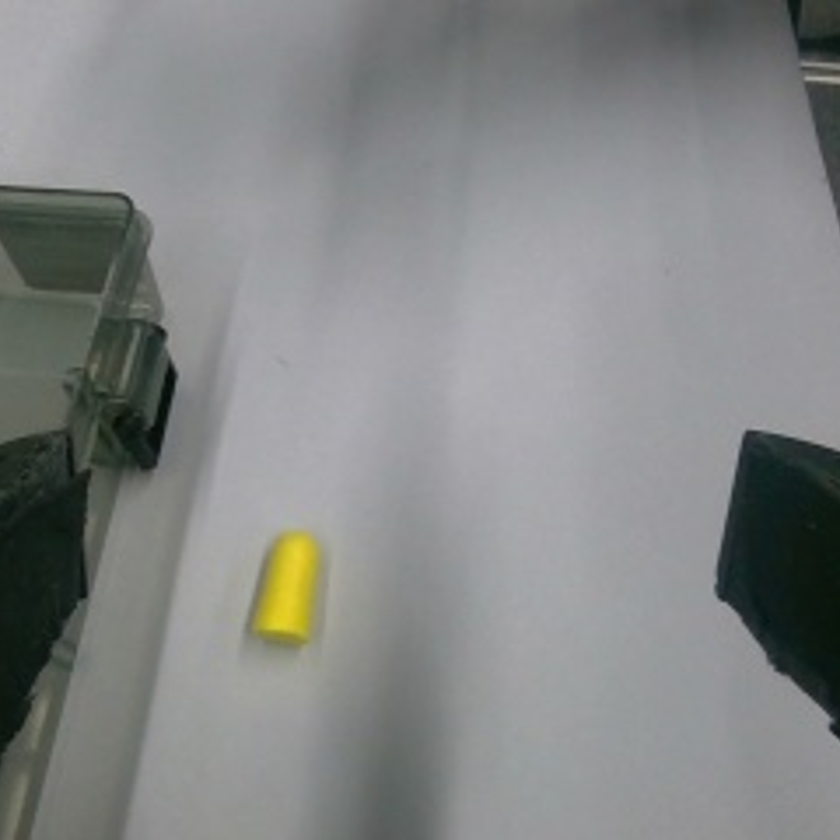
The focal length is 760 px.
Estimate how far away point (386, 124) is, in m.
0.24
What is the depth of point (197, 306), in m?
0.21
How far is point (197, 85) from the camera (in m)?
0.25
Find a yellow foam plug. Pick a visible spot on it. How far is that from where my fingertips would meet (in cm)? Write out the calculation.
Where the fingertips would meet: at (400, 470), depth ~ 11.4 cm
Yellow foam plug: at (292, 565), depth ~ 16.9 cm
Ahead = object depth - fingertip depth = 16.9 - 11.4 = 5.5 cm
Right of the fingertips ~ -1.9 cm
Down from the fingertips ~ 2.5 cm
Straight-line distance = sqrt(ahead**2 + right**2 + down**2) = sqrt(5.5**2 + (-1.9)**2 + 2.5**2) = 6.3 cm
